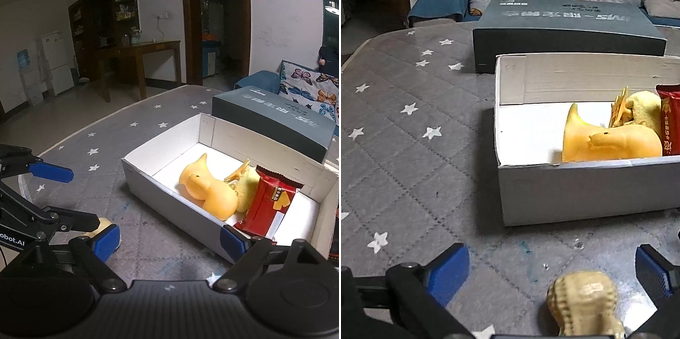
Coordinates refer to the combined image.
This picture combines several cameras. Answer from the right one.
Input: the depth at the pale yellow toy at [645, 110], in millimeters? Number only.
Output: 289
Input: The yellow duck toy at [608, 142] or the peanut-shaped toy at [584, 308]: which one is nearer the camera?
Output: peanut-shaped toy
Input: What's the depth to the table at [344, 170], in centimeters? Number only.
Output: 32.3
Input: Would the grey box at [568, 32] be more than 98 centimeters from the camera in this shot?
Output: No.
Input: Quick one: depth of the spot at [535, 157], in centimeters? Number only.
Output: 31.7
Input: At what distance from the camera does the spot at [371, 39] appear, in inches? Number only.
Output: 24.3
